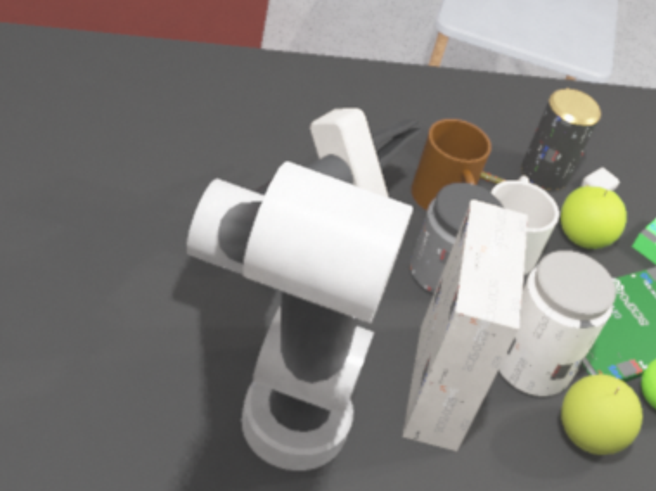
1. How far apart, point to point, are the surface at (269, 170) and the mug @ (443, 166), in inches?
8.4
2. Camera-to-can @ (559, 139) range, in inches?
48.5
3. Depth to the mug @ (443, 166), please. Give it in inches.
46.2
4. As seen in the photo, which lies farther from the camera: the surface at (269, 170) or the surface at (575, 396)?
surface at (269, 170)
